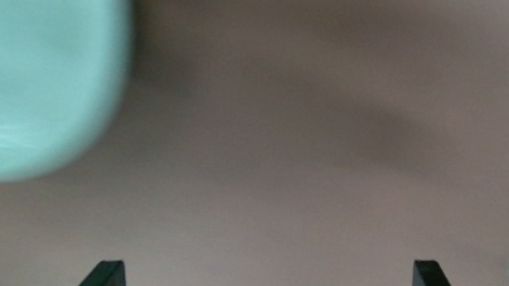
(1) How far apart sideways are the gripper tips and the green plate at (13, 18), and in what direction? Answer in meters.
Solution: The arm's lateral step to align the jaws with the green plate at (13, 18) is 0.13 m left.
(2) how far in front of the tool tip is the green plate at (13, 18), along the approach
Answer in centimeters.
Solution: Projected onto the approach axis, the distance from the fingertips to the green plate at (13, 18) comes to 8 cm.
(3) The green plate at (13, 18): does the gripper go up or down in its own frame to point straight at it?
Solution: To aim directly at the green plate at (13, 18), the end effector must shift, in its own frame, up.
